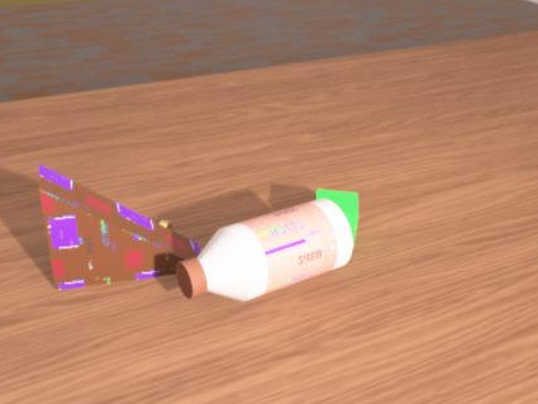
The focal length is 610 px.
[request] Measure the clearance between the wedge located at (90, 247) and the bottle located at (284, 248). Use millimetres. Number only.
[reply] 18
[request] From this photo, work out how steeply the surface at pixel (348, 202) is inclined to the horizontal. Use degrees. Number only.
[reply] 0
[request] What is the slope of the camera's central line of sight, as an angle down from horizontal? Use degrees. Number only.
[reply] 31
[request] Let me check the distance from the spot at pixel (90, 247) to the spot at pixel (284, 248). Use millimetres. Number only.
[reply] 157
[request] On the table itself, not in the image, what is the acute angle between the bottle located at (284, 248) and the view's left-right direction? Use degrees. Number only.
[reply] 33
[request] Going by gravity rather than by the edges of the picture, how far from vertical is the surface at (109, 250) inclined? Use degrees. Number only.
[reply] 0
